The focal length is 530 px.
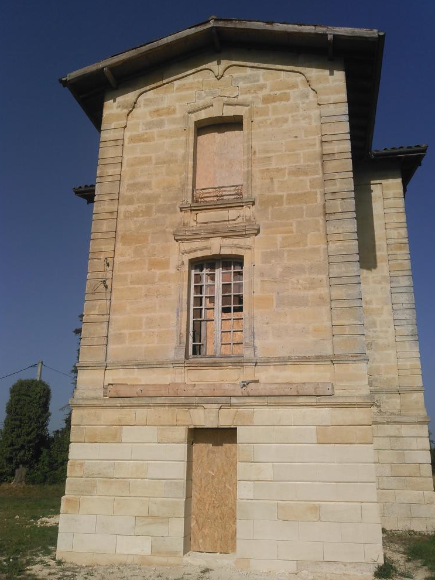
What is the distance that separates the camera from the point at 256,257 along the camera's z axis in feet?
33.2

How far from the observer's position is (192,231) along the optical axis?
10.5 metres

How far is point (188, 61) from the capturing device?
11811 mm

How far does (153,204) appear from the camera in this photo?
1103 centimetres

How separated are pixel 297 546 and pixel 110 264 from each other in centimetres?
625

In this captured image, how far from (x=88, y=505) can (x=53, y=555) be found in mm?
1198

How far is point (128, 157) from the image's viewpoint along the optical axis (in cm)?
1152

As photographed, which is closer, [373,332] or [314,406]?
[314,406]

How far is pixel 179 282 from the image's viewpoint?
10.3 metres

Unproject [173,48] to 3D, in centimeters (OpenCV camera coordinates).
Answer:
(-98, -532, 1161)

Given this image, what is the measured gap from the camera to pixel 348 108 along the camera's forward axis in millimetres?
11633

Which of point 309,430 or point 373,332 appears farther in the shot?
point 373,332

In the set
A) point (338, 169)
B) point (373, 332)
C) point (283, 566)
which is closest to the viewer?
point (283, 566)

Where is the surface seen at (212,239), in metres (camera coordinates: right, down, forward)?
(-0.09, -1.00, 10.40)

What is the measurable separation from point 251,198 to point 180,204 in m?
1.49

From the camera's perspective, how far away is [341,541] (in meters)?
8.38

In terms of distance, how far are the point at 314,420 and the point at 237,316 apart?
7.81 ft

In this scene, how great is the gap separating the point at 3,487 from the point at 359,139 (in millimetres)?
18614

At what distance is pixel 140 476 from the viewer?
939 centimetres

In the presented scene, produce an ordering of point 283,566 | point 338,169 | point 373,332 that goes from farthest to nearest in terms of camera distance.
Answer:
point 373,332, point 338,169, point 283,566

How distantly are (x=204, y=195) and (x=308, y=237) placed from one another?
2419mm

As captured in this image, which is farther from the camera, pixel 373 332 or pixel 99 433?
pixel 373 332

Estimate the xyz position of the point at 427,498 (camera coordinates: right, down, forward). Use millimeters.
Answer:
(4970, 4949, 12498)
